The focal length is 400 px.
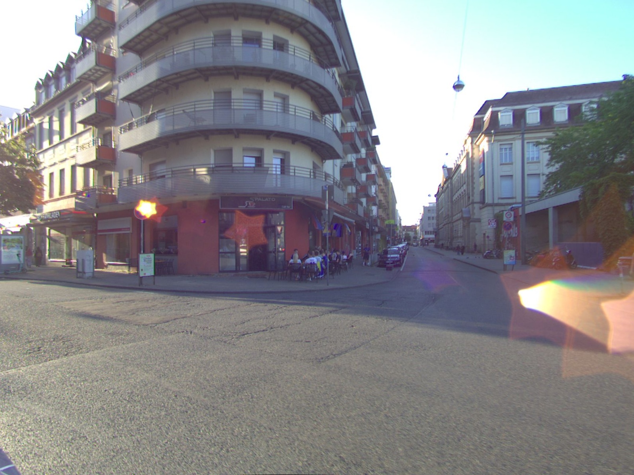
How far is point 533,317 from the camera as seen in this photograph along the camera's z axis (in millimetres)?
9016

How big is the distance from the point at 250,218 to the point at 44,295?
956 centimetres

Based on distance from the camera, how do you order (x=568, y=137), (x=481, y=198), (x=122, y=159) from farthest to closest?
1. (x=481, y=198)
2. (x=568, y=137)
3. (x=122, y=159)

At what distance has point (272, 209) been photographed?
60.7 feet

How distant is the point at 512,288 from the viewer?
1605 cm

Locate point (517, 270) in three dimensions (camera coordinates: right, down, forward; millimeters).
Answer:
(12841, 2058, 26535)

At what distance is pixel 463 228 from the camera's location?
263ft

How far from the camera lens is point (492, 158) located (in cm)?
5916

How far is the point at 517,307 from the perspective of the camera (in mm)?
10654

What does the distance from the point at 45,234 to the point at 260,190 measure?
24792 mm

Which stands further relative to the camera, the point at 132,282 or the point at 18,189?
the point at 18,189

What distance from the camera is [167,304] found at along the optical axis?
10.8 m

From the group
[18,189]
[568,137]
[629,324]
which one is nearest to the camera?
[629,324]

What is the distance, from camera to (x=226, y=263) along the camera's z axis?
1908cm

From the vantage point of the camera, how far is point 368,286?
16354mm

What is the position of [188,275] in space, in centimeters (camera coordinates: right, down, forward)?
(-644, 187, 1943)

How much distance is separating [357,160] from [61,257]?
2927cm

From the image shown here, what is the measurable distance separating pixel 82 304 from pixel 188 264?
895 centimetres

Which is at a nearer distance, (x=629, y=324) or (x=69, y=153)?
(x=629, y=324)

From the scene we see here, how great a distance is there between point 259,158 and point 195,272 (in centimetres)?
640

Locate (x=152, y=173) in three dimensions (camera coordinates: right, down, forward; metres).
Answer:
(-8.07, -3.06, 18.81)

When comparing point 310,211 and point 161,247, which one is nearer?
point 310,211

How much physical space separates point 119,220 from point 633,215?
1114 inches
